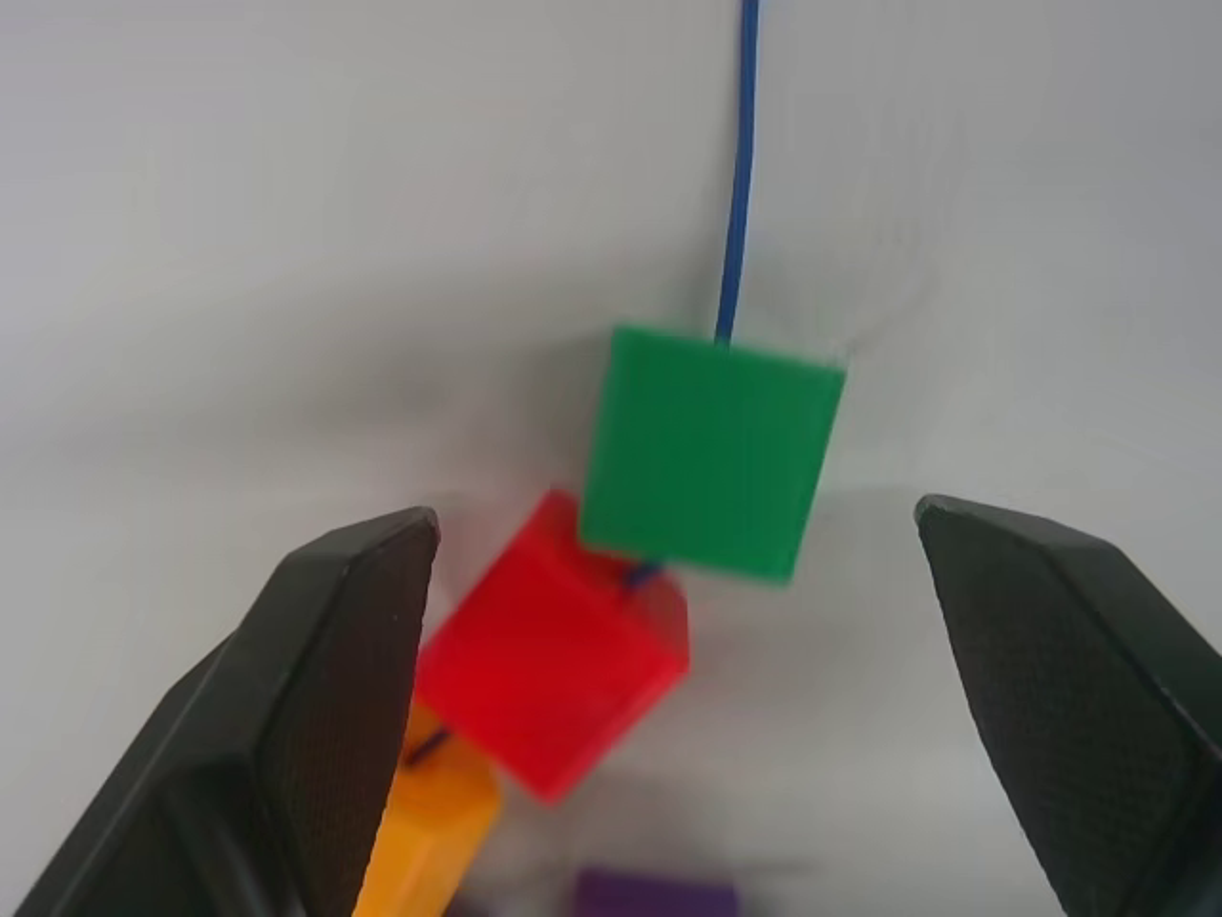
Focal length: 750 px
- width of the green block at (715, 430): 2.9 cm
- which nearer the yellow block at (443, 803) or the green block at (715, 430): the green block
